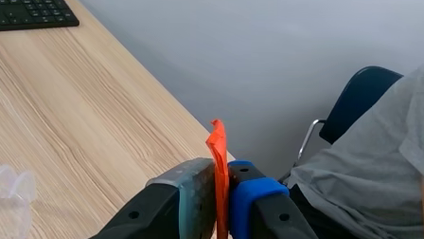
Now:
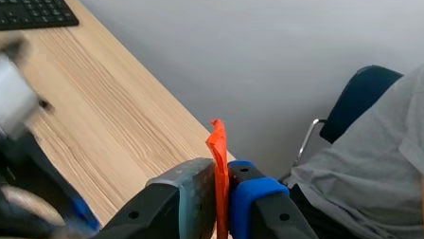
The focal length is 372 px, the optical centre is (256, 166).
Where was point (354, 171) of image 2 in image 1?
[354, 171]
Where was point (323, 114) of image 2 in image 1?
[322, 114]
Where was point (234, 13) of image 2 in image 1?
[234, 14]
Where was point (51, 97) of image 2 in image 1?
[52, 97]
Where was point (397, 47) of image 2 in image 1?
[398, 48]
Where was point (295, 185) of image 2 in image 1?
[295, 185]
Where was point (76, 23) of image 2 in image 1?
[76, 23]
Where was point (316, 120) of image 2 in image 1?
[316, 121]
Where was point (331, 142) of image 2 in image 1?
[331, 143]
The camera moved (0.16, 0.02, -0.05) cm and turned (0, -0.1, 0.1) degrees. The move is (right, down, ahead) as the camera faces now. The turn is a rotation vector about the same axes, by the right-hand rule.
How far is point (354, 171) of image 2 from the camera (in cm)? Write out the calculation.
Same point in image 1: (354, 171)
Lens distortion: small
Corrected for the turn = (354, 171) rotated by (0, 0.1, -0.1) degrees = (355, 171)
Disparity in x = 355 - 354 = 1 px, too small to triangulate
Depth: about 78.3 cm
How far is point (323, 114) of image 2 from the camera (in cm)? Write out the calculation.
Same point in image 1: (322, 114)
Lens distortion: small
Corrected for the turn = (322, 114) rotated by (0, 0.1, -0.1) degrees = (323, 114)
Disparity in x = 323 - 323 = 0 px, too small to triangulate
Depth: about 106.3 cm
